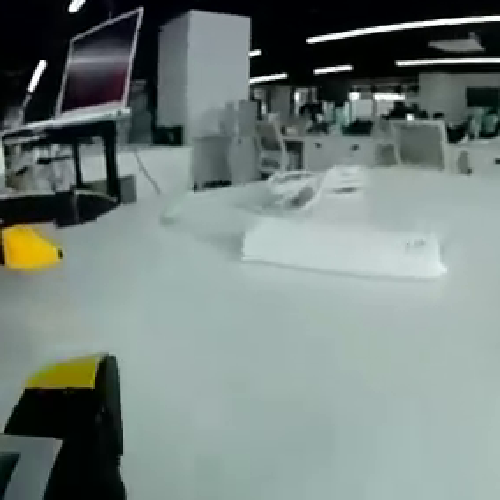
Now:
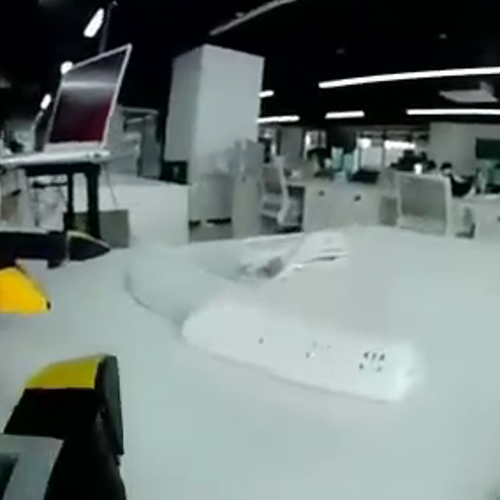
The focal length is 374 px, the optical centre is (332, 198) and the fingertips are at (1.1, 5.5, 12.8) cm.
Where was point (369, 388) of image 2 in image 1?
[412, 270]
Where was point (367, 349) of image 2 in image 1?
[408, 239]
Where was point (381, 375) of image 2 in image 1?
[422, 258]
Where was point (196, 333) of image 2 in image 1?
[254, 245]
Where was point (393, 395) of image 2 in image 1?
[433, 274]
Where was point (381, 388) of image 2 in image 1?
[422, 269]
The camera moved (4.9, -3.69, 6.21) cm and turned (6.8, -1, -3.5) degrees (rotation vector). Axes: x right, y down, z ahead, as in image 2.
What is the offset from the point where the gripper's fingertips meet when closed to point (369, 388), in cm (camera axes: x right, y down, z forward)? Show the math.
Match in image 1: (412, 270)
Lens distortion: too large to triangulate
Depth by eye ≈ 26.4 cm
Right of the camera ≈ 2.9 cm
Down from the camera ≈ 14.9 cm
From the fingertips = (right, down, depth) − fingertips = (2.9, 14.9, 26.4) − (1.1, 5.5, 12.8) = (1.8, 9.4, 13.6) cm
Between the fingers? no
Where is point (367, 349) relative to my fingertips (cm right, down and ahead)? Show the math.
Match in image 1: (408, 239)
Lens distortion: too large to triangulate
Depth by eye ≈ 29.3 cm
Right of the camera ≈ 2.9 cm
Down from the camera ≈ 12.6 cm
From the fingertips = (right, down, depth) − fingertips = (2.9, 12.6, 29.3) − (1.1, 5.5, 12.8) = (1.8, 7.1, 16.5) cm
Between the fingers? no
